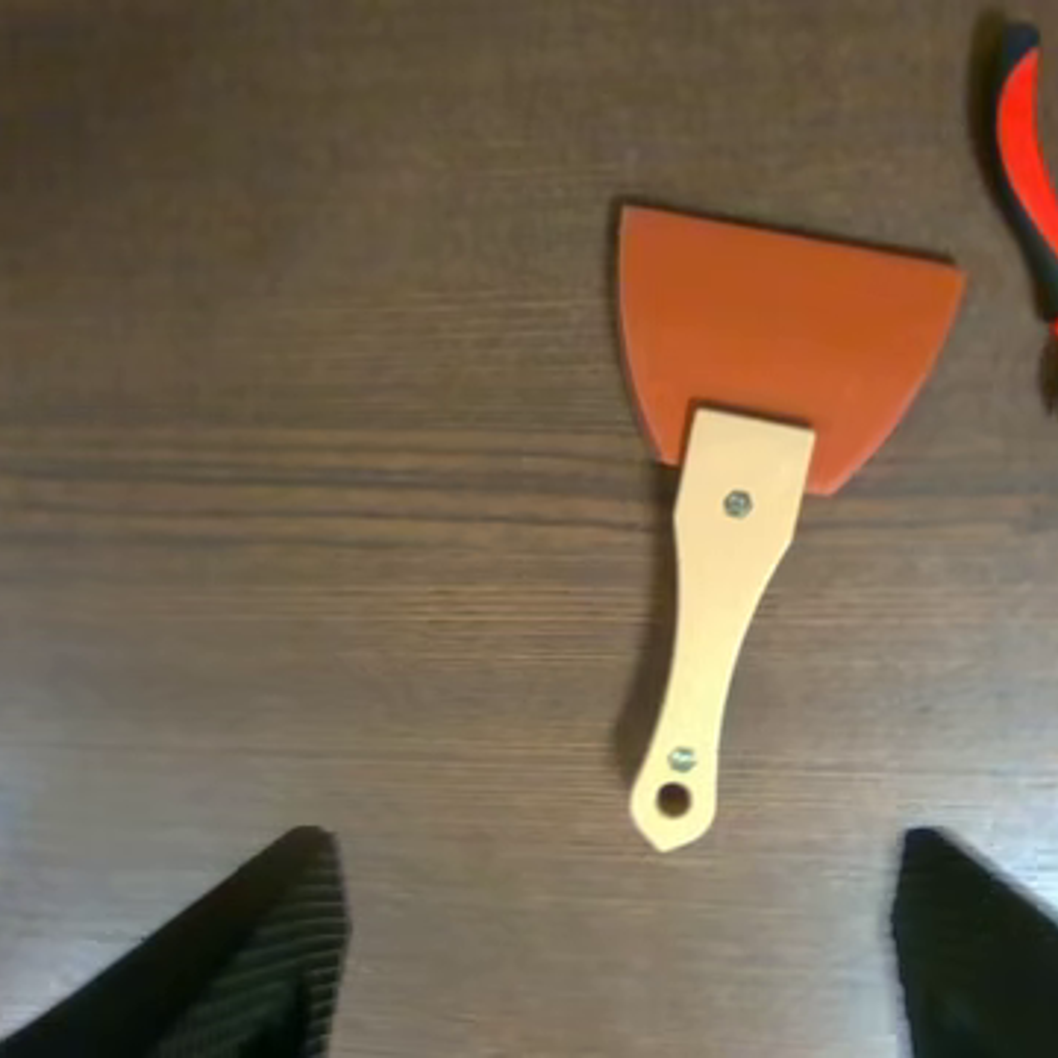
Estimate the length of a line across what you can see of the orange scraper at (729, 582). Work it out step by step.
Real size ≈ 18.0 cm
Edges: (681, 845), (794, 235)
Apparent size = sqrt((794 - 681)^2 + (845 - 235)^2) = 620 px
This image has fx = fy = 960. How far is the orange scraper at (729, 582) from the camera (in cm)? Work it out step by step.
Distance = focal length * real size / apparent size = 960 * 18.0 / 620 = 27.9 cm
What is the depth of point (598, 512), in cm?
29.0
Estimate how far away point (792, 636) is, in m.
0.287
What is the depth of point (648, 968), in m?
0.302
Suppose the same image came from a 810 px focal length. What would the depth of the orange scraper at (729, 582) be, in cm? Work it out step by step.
Distance = focal length * real size / apparent size = 810 * 18.0 / 620 = 23.5 cm
